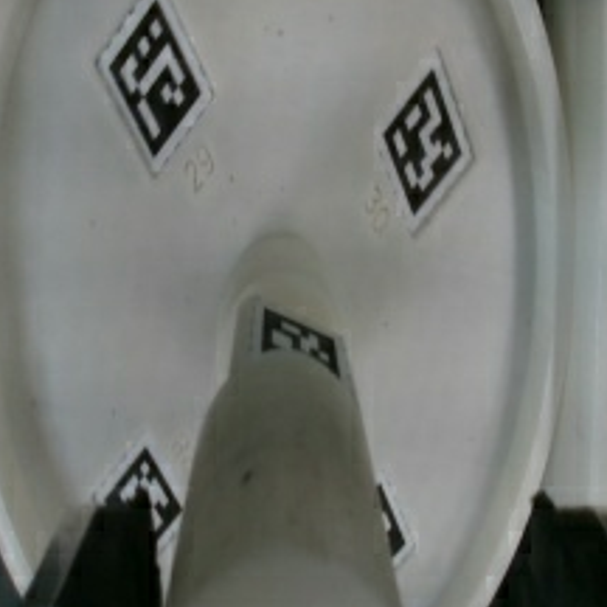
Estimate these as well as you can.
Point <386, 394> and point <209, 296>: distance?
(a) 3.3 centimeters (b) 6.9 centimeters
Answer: (b)
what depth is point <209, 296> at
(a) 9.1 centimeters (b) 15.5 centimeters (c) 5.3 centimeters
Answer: (b)
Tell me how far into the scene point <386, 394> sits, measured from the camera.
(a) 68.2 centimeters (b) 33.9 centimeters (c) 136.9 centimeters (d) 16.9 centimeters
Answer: (d)
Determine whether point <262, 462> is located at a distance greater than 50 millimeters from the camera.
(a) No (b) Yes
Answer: (b)
